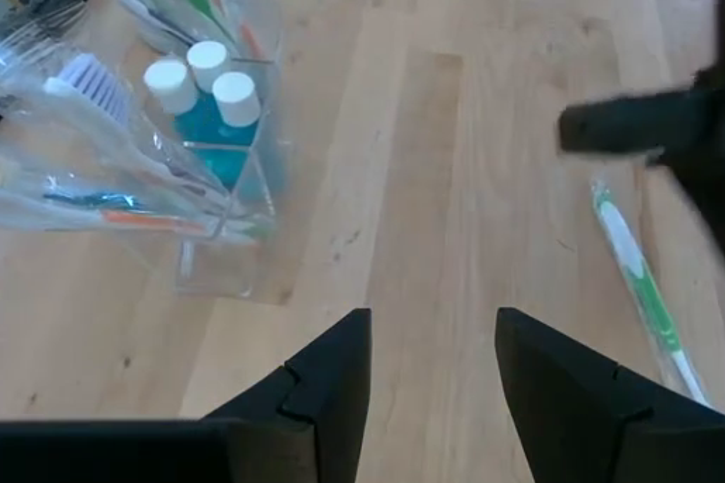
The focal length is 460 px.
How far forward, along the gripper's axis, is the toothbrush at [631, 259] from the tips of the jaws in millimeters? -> 194 mm
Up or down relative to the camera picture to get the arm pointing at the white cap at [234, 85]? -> up
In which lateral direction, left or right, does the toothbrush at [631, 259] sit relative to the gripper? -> right
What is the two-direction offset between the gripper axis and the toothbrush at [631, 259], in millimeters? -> 156 mm right / 62 mm down
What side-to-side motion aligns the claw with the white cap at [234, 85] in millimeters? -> 93 mm left
